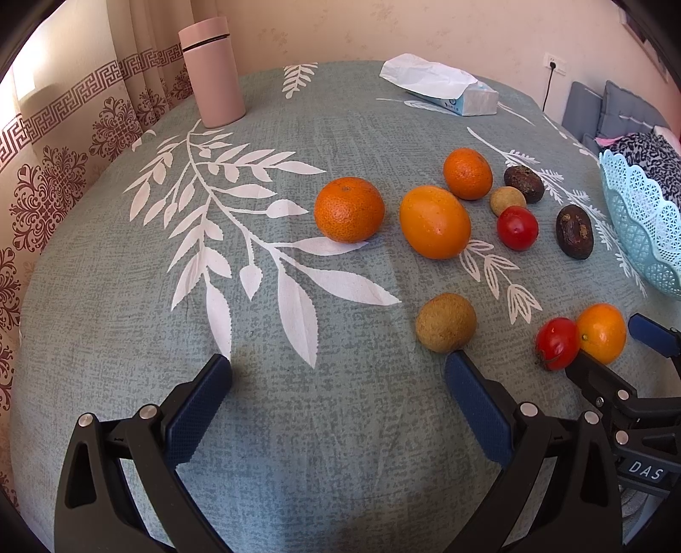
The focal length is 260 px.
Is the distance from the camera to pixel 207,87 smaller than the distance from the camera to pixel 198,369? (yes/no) no
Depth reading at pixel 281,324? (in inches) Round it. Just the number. 5
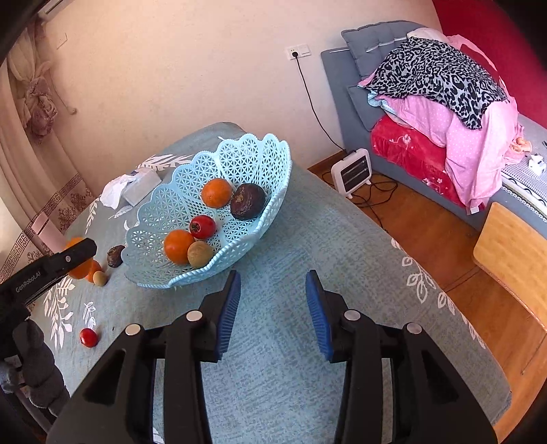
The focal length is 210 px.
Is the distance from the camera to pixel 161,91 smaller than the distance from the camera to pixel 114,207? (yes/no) no
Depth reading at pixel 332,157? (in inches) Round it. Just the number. 60
